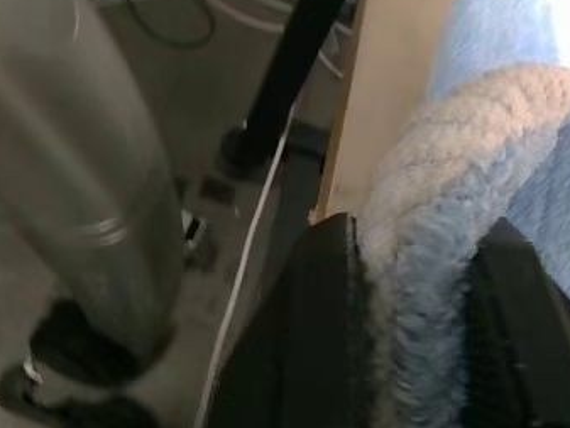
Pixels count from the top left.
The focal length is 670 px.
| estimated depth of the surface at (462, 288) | 7.1 cm |
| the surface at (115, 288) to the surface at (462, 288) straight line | 46.8 cm |
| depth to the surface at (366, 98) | 18.5 cm |
